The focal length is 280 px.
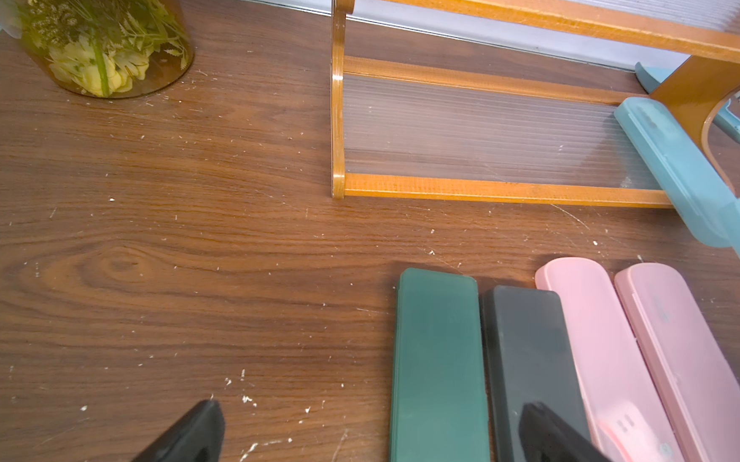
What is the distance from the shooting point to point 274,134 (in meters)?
0.324

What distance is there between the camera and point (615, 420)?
8.64 inches

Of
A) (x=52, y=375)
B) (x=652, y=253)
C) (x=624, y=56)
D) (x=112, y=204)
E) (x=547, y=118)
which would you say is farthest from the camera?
(x=624, y=56)

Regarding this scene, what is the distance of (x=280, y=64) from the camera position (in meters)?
0.379

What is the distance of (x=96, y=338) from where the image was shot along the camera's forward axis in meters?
0.214

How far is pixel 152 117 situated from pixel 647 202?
56.7cm

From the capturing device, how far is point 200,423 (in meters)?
0.079

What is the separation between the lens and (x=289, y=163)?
0.310m

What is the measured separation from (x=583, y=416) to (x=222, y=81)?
0.474 m

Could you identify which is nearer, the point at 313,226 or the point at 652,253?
the point at 313,226

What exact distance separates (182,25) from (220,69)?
47 millimetres

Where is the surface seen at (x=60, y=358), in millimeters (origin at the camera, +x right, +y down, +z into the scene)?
(-220, 85, 205)

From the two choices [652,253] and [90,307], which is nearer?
[90,307]

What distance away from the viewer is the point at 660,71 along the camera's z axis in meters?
0.500

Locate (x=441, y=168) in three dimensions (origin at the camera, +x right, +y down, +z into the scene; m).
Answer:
(0.082, -0.065, 0.324)

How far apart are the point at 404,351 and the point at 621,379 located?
0.657ft

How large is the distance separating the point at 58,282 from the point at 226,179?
145 mm

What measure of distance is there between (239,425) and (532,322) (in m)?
0.246

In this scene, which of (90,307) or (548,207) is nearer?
(90,307)

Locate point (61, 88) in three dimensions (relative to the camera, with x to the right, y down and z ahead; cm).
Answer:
(-31.4, -13.6, 30.9)

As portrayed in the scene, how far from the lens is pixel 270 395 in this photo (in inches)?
8.33

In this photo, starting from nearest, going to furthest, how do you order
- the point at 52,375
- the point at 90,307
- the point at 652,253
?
the point at 52,375
the point at 90,307
the point at 652,253

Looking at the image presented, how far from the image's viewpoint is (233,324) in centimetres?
23.0
